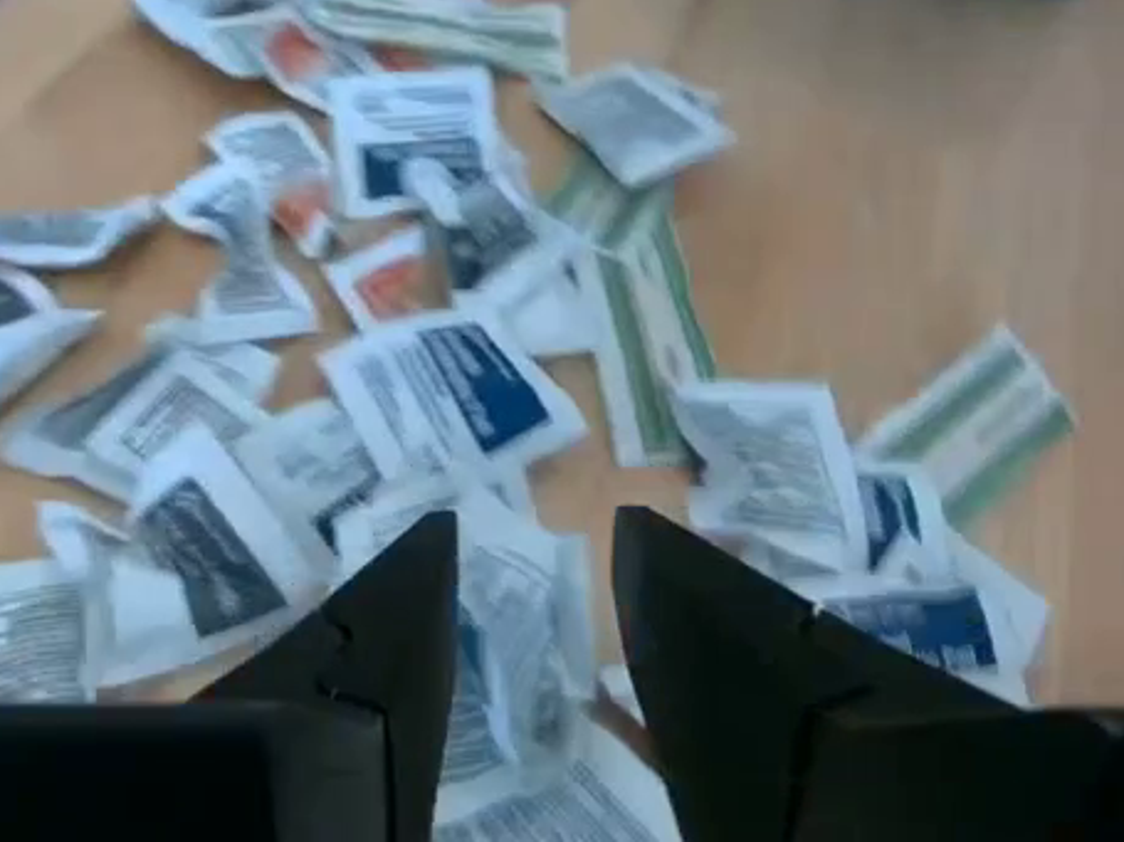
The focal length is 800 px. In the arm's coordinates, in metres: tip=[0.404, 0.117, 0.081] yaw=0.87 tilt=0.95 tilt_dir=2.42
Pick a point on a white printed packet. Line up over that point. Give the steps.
White printed packet: at (20, 238)
Spot straight below the gripper: (497, 676)
Gap right in the picture ~ -0.129 m
Gap up in the picture ~ 0.113 m
Picture right, in the arm's axes = (cos(yaw), sin(yaw)) = (cos(0.87), sin(0.87)) = (0.645, 0.764)
Picture up, in the arm's axes = (-sin(yaw), cos(yaw)) = (-0.764, 0.645)
Move = gap right * picture right + gap up * picture up = -0.129 * (0.645, 0.764) + 0.113 * (-0.764, 0.645) = (-0.170, -0.026) m
New position = tip + move = (0.404, 0.117) + (-0.170, -0.026) = (0.234, 0.091) m
Distance to move = sqrt((-0.170)**2 + (-0.026)**2) = 0.172 m
Lined up to begin with (within 0.02 m)? 0.172 >= 0.02, so no
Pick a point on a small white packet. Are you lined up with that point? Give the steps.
Small white packet: at (406, 114)
Spot straight below the gripper: (497, 676)
Gap right in the picture ~ -0.025 m
Gap up in the picture ~ 0.170 m
Picture right, in the arm's axes = (cos(yaw), sin(yaw)) = (cos(0.87), sin(0.87)) = (0.645, 0.764)
Picture up, in the arm's axes = (-sin(yaw), cos(yaw)) = (-0.764, 0.645)
Move = gap right * picture right + gap up * picture up = -0.025 * (0.645, 0.764) + 0.170 * (-0.764, 0.645) = (-0.146, 0.091) m
New position = tip + move = (0.404, 0.117) + (-0.146, 0.091) = (0.258, 0.208) m
Distance to move = sqrt((-0.146)**2 + 0.091**2) = 0.172 m
Lined up (within 0.02 m)? 0.172 >= 0.02, so no
